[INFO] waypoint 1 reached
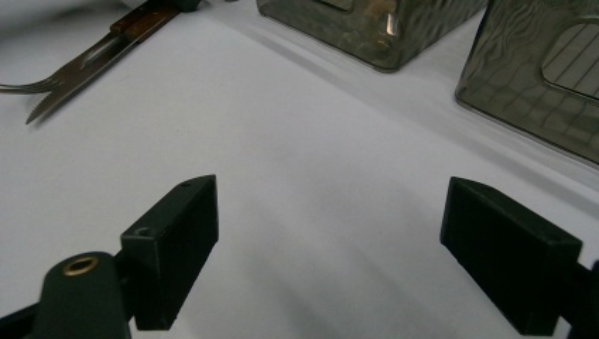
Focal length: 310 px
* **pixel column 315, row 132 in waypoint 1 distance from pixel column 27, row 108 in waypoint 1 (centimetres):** 21
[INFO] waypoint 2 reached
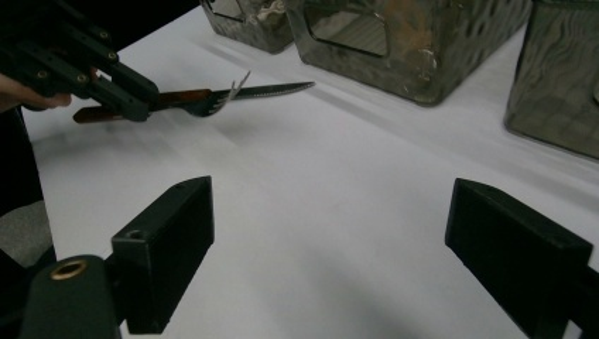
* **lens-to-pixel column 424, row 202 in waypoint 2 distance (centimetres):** 17
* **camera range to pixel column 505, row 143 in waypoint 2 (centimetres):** 18
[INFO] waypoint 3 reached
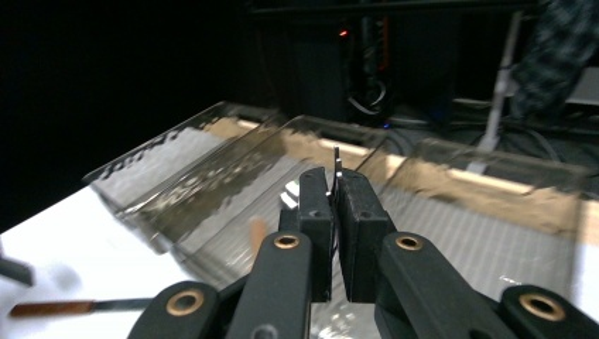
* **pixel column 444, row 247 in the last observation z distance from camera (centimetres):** 33
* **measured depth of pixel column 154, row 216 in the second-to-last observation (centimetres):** 7
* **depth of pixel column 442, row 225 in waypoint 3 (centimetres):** 35
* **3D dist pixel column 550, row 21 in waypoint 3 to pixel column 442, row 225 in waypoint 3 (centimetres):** 72
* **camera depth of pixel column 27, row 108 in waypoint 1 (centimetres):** 21
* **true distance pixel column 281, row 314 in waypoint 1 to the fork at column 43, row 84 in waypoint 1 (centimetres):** 24
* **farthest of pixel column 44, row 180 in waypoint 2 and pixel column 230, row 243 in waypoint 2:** pixel column 44, row 180 in waypoint 2
